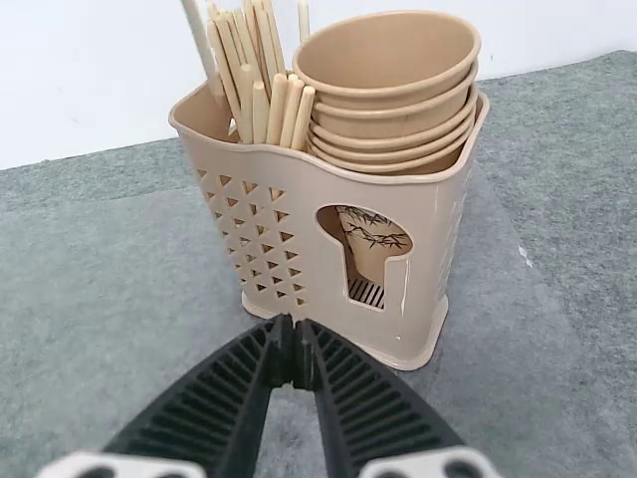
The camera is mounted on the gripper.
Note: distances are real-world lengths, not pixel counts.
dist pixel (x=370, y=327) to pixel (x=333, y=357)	18cm
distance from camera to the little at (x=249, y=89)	23cm
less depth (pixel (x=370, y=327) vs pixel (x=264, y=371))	Pixel (x=264, y=371)
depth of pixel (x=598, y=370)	29cm
